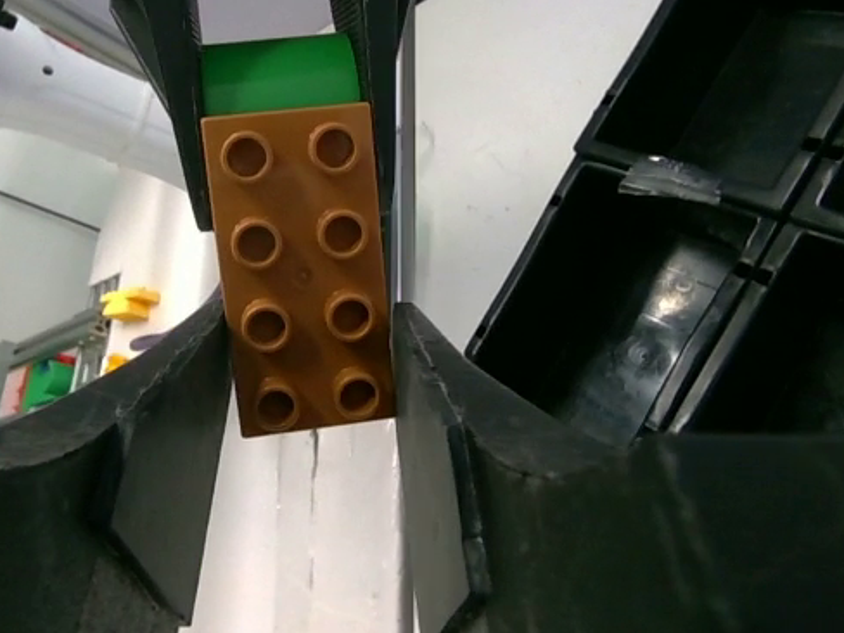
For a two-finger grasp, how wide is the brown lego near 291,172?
About 3.0 cm.

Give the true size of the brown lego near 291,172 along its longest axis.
About 6.1 cm.

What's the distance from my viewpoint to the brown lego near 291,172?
About 12.7 cm.

